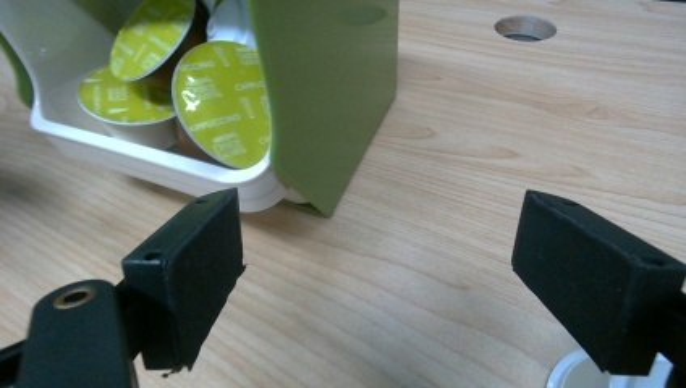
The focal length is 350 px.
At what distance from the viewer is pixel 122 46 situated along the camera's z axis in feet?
0.550

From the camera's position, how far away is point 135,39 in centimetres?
16.5

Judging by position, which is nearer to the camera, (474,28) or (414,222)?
(414,222)

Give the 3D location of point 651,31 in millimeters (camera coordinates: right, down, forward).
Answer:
(247, -130, 280)

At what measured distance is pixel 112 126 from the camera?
0.167m

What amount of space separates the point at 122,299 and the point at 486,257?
5.79 inches

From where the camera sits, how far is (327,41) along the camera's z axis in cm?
14.2

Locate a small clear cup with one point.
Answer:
(578,372)

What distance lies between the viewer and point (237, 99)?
0.137 metres

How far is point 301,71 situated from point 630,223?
16.9 cm

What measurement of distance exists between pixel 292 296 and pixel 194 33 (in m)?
0.128

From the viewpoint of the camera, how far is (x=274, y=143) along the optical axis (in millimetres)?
127

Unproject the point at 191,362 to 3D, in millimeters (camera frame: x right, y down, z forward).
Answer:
(-29, 33, 68)

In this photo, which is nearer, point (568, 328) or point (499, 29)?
point (568, 328)

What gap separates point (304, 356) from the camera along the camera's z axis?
0.142 meters

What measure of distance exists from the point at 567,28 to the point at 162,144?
1.074ft

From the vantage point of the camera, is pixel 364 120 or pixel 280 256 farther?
pixel 364 120

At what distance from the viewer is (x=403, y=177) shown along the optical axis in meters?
0.202
